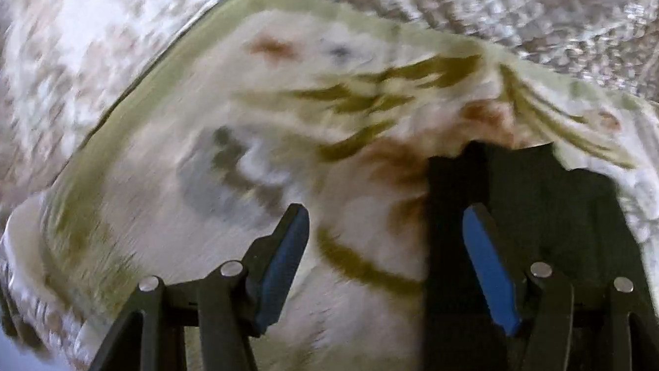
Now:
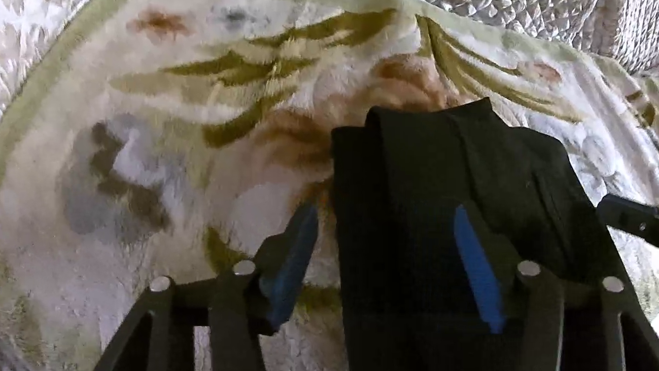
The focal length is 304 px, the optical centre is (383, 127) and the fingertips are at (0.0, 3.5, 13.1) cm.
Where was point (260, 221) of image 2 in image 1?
[365, 225]
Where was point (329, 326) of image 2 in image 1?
[411, 308]
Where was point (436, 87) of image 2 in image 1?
[512, 130]
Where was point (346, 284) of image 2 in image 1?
[432, 278]
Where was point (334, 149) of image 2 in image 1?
[429, 173]
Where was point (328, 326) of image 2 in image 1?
[409, 308]
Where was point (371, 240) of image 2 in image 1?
[453, 245]
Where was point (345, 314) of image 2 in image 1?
[425, 299]
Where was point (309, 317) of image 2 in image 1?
[394, 301]
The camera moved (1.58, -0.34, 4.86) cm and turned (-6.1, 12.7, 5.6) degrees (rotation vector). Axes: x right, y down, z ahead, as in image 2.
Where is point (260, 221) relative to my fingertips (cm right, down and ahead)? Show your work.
Match in image 1: (365, 225)
Lens distortion: too large to triangulate
Estimated depth ≈ 15.4 cm
Right of the camera ≈ -6.8 cm
Down from the camera ≈ 5.2 cm
Offset = (right, down, depth) - fingertips = (-6.8, 5.2, 15.4) - (0.0, 3.5, 13.1) = (-6.8, 1.7, 2.3) cm
Between the fingers? no
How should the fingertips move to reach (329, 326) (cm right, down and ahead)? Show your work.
Match in image 1: (411, 308)
Lens distortion: too large to triangulate
Estimated depth ≈ 12.3 cm
Right of the camera ≈ -2.6 cm
Down from the camera ≈ 9.6 cm
Offset = (right, down, depth) - fingertips = (-2.6, 9.6, 12.3) - (0.0, 3.5, 13.1) = (-2.6, 6.1, -0.8) cm
Between the fingers? no
